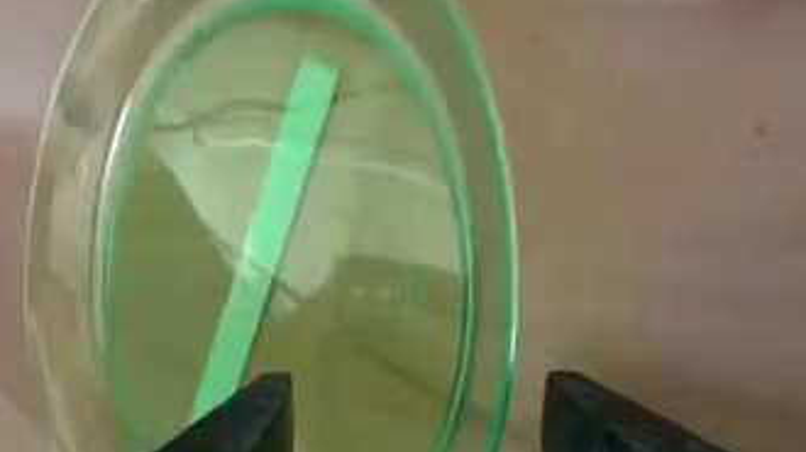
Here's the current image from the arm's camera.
For the fingers to line up with the lime green plate seen at (277, 252), the hand should shift 0.025 meters to the left.
In the wrist view, the vertical jog that puts the tool tip in line with the lime green plate seen at (277, 252) is 0.010 meters up.
Counting only the direction the gripper points, the lime green plate seen at (277, 252) is ahead of the jaw tips by 0.045 meters.
